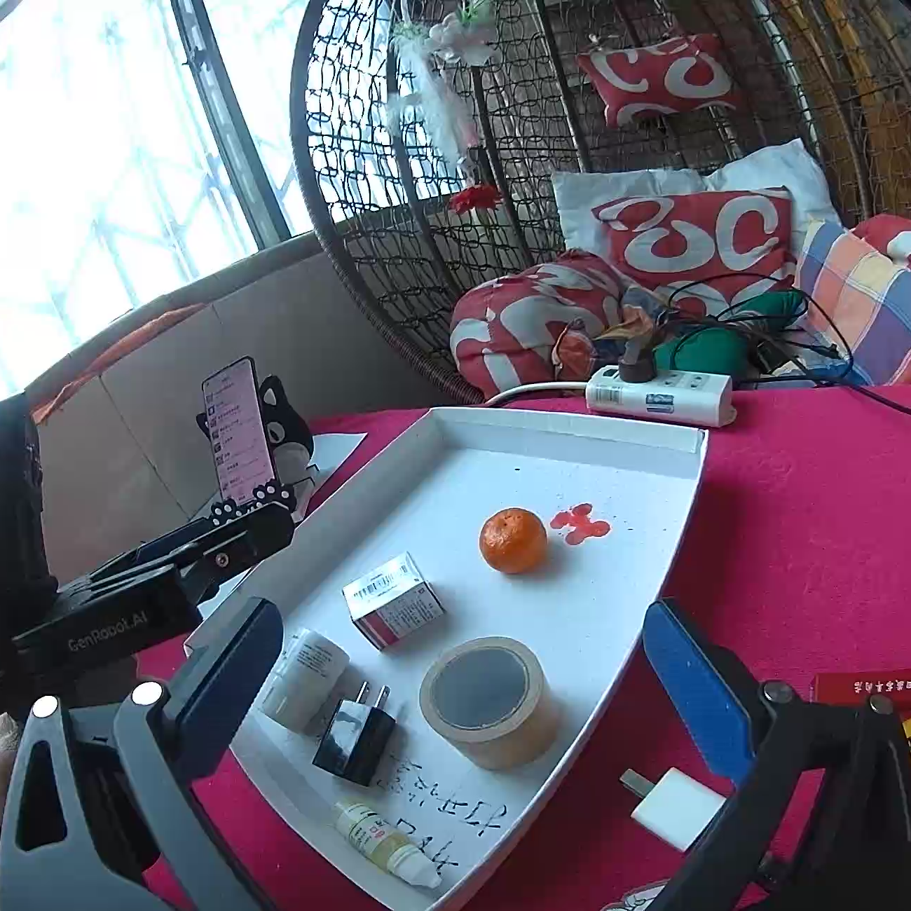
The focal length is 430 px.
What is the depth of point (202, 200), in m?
0.642
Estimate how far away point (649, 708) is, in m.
0.166
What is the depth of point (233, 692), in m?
0.078
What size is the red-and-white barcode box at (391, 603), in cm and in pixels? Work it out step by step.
Actual size ≈ 4.6 cm
Edge pixels: (371, 571), (410, 635)
Size in pixels = √((410 - 371)² + (635 - 571)²) = 75 px
